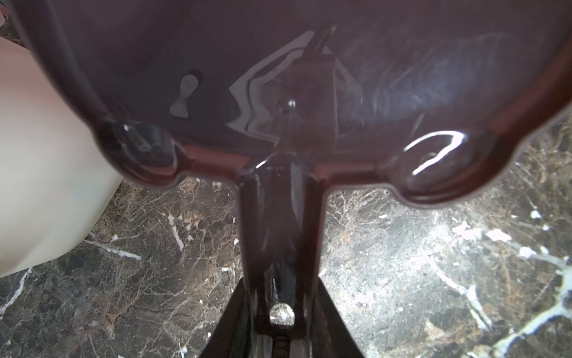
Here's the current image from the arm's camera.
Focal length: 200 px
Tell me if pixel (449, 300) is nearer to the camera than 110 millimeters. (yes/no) No.
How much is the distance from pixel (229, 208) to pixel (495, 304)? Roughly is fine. 234 millimeters.
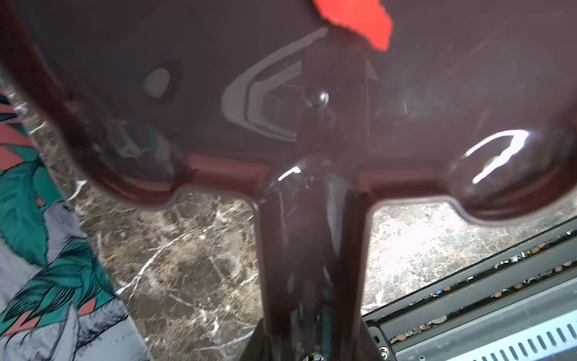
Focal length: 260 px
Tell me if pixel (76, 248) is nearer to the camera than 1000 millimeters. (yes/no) Yes.
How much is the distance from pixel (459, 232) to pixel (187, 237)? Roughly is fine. 373 millimeters.
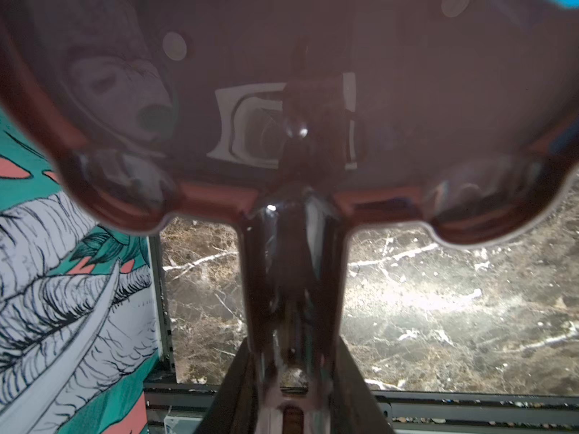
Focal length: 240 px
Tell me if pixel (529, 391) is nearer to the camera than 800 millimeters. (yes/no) Yes.
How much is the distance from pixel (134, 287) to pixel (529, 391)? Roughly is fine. 634 millimeters.
